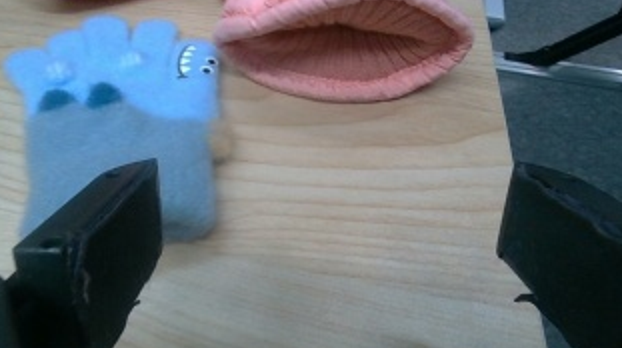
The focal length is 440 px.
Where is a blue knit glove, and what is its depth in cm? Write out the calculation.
Location: (119, 89)
Opposite edges: (27, 126), (209, 130)
Apparent span = √((209 − 27)² + (130 − 126)²) = 182 px
True span ≈ 6.7 cm
Depth = focal length × true span / apparent span = 440 × 6.7 / 182 = 16.2 cm
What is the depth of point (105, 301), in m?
0.069
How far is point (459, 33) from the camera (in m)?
0.165
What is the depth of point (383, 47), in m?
0.181
